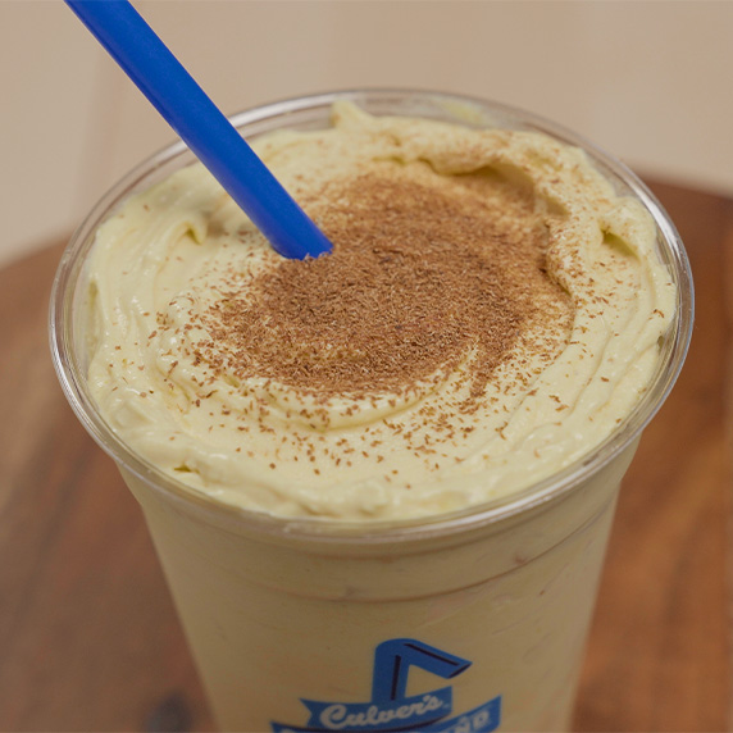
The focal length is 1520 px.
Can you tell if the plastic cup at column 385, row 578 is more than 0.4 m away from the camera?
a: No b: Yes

a

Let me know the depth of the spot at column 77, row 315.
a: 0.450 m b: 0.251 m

b

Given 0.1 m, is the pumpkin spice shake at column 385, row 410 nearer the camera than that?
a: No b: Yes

a

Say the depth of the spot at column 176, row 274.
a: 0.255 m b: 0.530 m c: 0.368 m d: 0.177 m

a

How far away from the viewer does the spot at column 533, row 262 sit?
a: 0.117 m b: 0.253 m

b

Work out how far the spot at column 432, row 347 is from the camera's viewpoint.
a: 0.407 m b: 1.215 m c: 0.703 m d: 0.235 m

d

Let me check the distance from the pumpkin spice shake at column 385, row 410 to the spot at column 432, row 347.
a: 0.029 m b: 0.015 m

b

